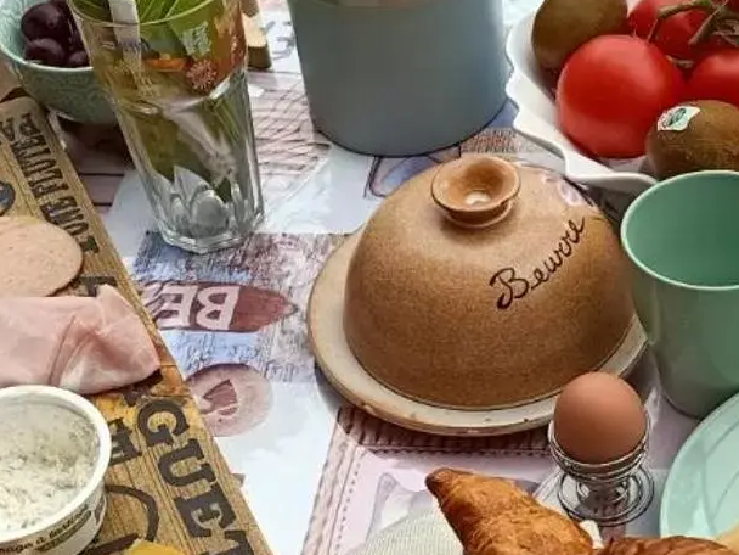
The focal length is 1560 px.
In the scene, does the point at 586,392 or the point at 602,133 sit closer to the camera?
the point at 586,392

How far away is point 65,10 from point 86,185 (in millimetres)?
133

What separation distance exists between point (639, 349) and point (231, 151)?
0.32 meters

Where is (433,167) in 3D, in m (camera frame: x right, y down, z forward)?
(0.04, -0.08, 1.09)

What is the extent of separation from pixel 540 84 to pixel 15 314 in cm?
41

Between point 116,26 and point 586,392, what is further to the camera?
point 116,26

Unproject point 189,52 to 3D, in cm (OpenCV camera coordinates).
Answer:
(-12, -15, 104)

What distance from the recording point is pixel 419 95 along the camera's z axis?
116 cm

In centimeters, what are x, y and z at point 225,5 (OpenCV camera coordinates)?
(-9, -18, 104)

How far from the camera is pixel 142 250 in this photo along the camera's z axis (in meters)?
1.15

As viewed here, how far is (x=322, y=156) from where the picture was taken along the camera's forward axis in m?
1.22

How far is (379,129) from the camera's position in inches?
46.8

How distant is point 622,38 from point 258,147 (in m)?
0.31

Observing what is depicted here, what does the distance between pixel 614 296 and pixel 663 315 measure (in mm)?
85

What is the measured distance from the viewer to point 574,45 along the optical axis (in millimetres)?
1124

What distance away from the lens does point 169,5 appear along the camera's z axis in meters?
1.02

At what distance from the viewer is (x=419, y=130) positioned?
1187 millimetres

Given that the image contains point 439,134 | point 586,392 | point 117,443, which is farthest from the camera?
point 439,134

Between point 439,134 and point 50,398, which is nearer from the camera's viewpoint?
point 50,398

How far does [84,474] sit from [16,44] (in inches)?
17.2

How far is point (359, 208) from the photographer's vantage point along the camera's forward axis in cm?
116

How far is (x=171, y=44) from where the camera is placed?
103 cm

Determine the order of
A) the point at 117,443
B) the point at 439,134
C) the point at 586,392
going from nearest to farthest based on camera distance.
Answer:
the point at 586,392
the point at 117,443
the point at 439,134
